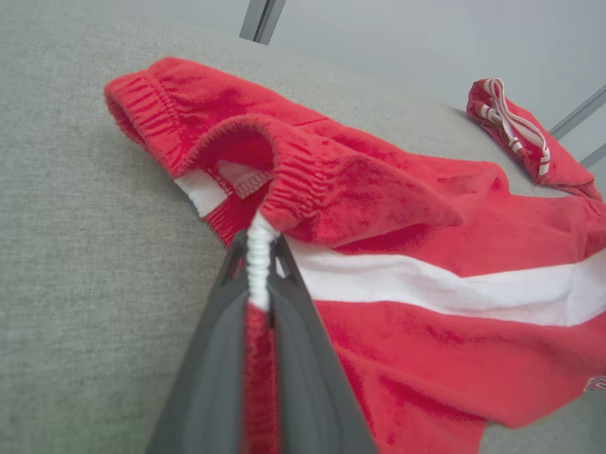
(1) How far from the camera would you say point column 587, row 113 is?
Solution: The camera is 1.020 metres from point column 587, row 113.
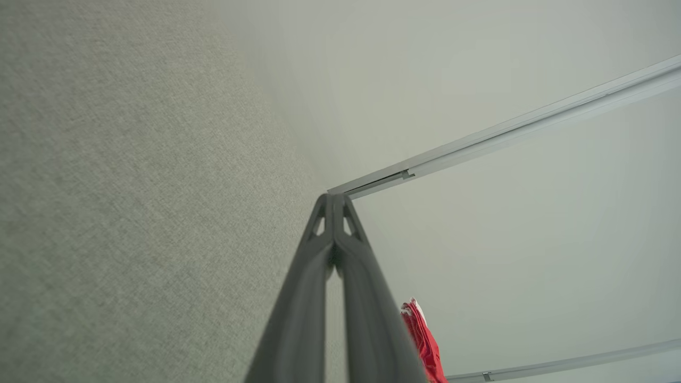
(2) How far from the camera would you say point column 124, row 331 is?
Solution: The camera is 0.129 metres from point column 124, row 331.
